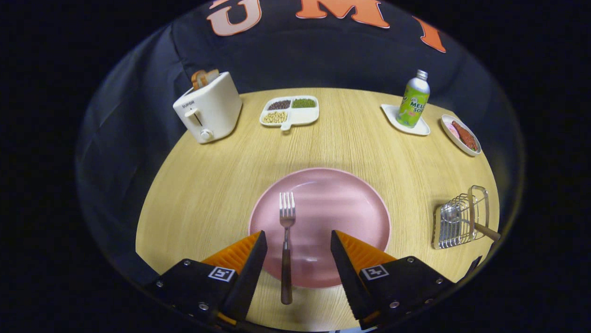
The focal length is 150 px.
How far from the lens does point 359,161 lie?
0.283 meters

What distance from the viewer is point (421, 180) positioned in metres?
0.230

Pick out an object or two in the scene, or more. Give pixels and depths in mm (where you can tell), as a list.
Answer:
- wire cutlery holder (458, 220)
- pink plate (341, 203): 230 mm
- metal fork (286, 241): 193 mm
- white toaster (209, 110): 299 mm
- green bottle (413, 100): 247 mm

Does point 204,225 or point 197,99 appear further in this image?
point 197,99

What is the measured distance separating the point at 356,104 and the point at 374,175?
0.288 meters

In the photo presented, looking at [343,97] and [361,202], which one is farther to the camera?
[343,97]

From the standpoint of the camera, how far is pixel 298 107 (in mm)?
411

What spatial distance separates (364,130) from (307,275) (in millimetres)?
354

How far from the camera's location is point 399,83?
44.4 cm

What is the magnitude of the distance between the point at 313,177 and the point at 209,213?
8.41 inches

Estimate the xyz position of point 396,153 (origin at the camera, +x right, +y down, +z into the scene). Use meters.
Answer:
(0.217, -0.034, 0.279)

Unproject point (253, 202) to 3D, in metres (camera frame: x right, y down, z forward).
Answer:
(-0.074, 0.072, 0.259)

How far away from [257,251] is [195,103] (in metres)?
0.354

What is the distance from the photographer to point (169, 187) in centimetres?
30.6

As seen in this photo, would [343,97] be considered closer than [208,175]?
No

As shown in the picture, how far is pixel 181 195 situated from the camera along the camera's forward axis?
0.287 metres

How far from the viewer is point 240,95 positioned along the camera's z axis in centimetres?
57.1

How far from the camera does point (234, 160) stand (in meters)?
0.330
